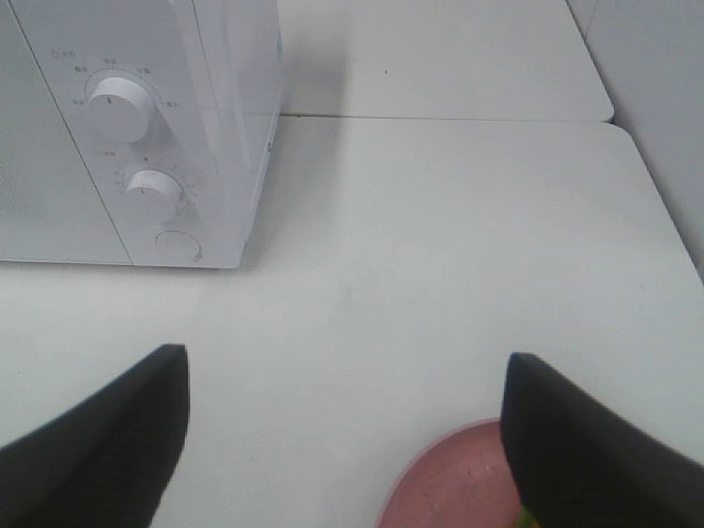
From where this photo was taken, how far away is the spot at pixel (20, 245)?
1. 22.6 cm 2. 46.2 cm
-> 2. 46.2 cm
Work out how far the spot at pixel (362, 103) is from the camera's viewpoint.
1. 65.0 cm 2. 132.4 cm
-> 1. 65.0 cm
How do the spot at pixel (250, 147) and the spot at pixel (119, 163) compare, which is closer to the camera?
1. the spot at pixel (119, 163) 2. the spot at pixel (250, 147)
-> 1. the spot at pixel (119, 163)
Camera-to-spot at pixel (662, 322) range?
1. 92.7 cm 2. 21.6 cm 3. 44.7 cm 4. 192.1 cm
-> 3. 44.7 cm
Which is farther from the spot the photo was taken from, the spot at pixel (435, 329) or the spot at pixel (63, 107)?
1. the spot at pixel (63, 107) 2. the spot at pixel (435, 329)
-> 2. the spot at pixel (435, 329)
